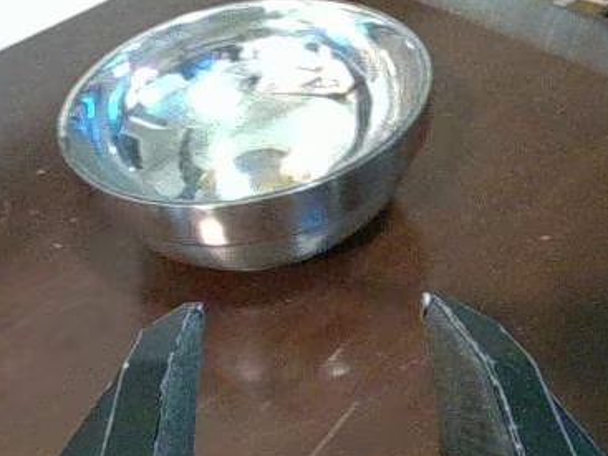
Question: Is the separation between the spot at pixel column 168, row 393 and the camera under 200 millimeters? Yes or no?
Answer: Yes

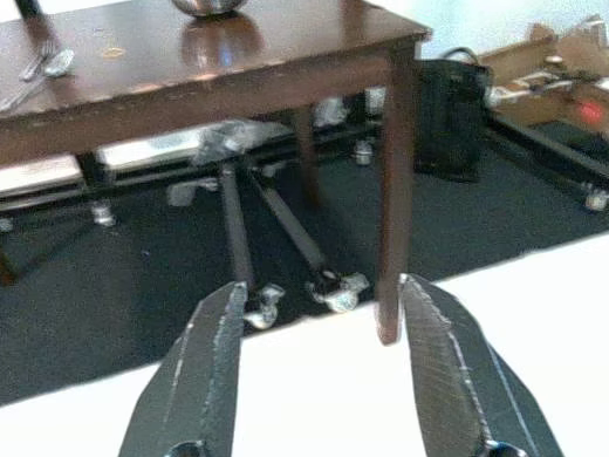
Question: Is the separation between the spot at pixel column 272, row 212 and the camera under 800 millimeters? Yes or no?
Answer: No

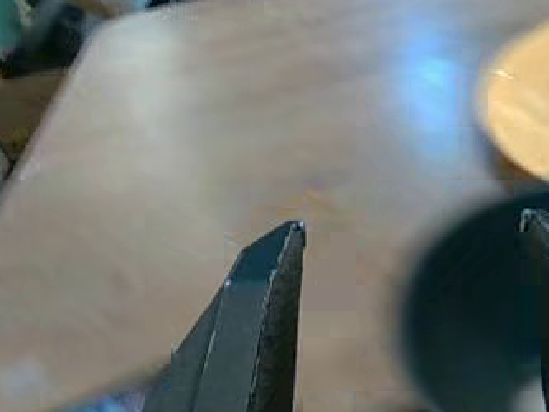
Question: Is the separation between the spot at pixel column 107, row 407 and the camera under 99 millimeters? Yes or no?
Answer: No

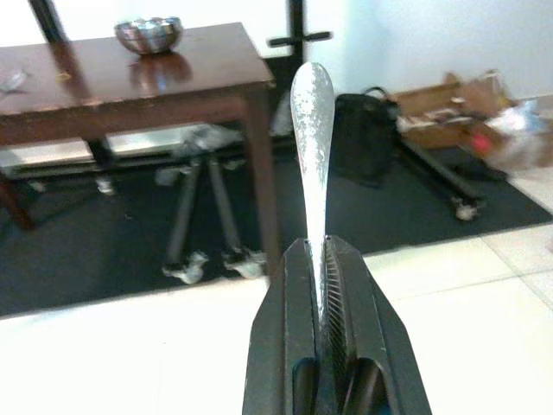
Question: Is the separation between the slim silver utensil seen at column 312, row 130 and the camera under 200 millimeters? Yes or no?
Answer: Yes

